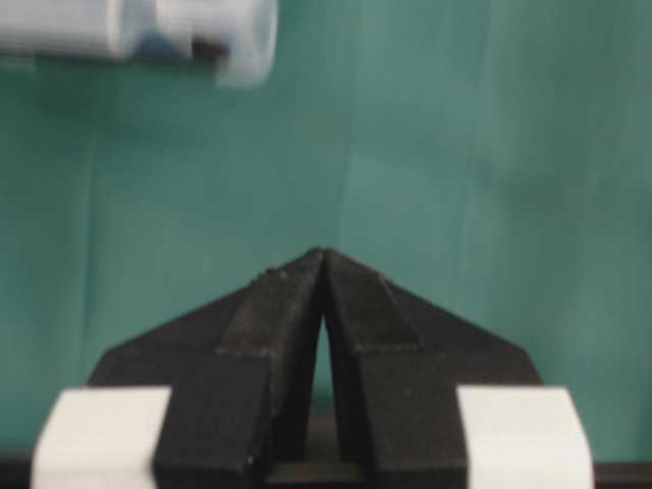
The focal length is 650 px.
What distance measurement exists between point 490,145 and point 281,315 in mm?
348

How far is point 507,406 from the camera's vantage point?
0.078m

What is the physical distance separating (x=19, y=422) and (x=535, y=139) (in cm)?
39.6

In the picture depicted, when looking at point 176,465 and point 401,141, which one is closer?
point 176,465

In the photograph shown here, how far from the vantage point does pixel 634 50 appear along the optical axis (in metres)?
0.426

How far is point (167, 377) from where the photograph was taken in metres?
0.090

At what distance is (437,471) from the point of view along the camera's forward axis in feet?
0.249

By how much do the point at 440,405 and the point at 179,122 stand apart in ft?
1.188

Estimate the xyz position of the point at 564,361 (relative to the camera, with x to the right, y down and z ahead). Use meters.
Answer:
(0.172, 0.084, 0.446)

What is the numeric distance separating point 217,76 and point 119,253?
13.2 cm

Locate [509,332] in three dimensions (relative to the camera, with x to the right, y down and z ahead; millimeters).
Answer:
(132, 64, 442)

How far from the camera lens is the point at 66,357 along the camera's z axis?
0.434 m

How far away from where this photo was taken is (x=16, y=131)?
16.35 inches

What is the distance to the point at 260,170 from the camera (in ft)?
1.389

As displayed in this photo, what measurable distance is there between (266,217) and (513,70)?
0.620ft

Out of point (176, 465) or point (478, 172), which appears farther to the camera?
point (478, 172)

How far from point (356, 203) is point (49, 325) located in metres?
0.220

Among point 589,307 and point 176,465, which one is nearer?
point 176,465

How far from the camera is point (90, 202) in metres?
0.423

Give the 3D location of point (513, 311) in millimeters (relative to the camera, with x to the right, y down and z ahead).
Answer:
(135, 49, 440)

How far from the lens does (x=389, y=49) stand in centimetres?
42.1
